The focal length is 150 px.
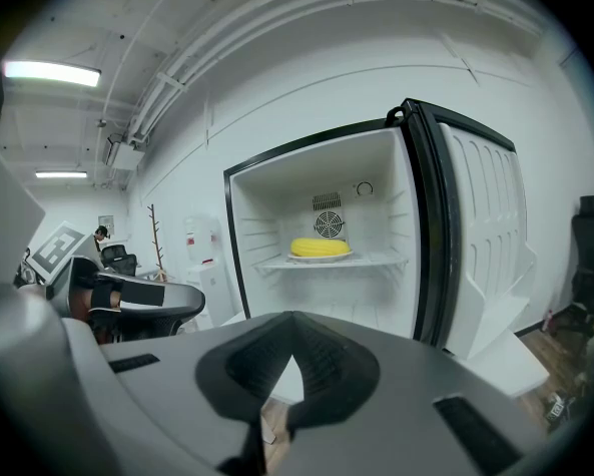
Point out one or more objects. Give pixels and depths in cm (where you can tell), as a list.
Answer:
- small round fan (329, 223): 44.3 cm
- wire shelf (385, 262)
- fridge (269, 210): 46.5 cm
- corn (321, 247): 33.7 cm

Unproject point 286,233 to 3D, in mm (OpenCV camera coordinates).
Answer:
(-34, -13, 513)

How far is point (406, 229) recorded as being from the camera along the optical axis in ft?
0.79

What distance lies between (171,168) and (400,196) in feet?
8.08

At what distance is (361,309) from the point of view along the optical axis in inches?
15.06

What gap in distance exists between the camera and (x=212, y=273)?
1197 millimetres

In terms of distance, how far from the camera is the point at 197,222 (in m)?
1.16

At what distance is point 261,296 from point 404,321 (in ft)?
1.11

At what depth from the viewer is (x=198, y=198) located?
134.6 cm

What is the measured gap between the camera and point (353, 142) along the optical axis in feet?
0.76

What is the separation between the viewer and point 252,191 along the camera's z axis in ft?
1.28

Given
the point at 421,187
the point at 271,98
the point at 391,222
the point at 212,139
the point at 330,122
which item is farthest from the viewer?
the point at 212,139

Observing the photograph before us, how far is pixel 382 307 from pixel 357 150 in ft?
1.29

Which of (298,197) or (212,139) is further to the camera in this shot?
(212,139)

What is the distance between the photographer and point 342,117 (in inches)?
30.53

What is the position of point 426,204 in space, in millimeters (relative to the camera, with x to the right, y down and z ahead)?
(194, -49, 186)

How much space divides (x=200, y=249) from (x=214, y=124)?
4.120 ft

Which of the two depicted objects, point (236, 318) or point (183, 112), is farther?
point (183, 112)
